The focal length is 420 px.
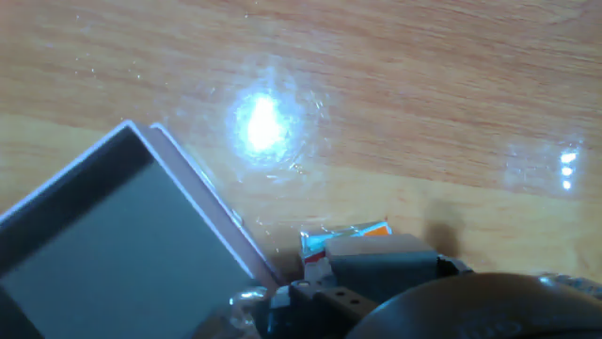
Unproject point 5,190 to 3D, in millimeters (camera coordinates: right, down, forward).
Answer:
(-218, 13, 308)

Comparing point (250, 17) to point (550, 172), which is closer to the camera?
point (250, 17)

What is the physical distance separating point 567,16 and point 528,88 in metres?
0.066

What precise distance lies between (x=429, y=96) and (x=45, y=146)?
28.7cm

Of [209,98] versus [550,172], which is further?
[550,172]

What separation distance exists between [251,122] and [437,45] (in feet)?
0.508

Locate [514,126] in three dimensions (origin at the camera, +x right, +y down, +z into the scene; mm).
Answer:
(162, -36, 335)

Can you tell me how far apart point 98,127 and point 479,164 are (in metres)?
0.289

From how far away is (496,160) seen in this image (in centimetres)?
33.5

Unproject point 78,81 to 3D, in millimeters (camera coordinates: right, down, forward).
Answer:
(-166, -66, 310)

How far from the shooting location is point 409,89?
328 mm

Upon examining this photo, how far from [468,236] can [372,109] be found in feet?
0.411

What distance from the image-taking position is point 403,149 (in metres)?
0.329

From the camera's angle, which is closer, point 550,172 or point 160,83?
point 160,83

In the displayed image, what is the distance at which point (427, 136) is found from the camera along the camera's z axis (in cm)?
33.0

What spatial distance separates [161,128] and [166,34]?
6.9 cm

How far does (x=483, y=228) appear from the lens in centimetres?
33.6

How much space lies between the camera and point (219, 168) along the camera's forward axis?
0.319 m

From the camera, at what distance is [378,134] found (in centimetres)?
32.7

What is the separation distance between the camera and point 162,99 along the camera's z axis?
31.4cm

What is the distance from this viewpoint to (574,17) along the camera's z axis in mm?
337
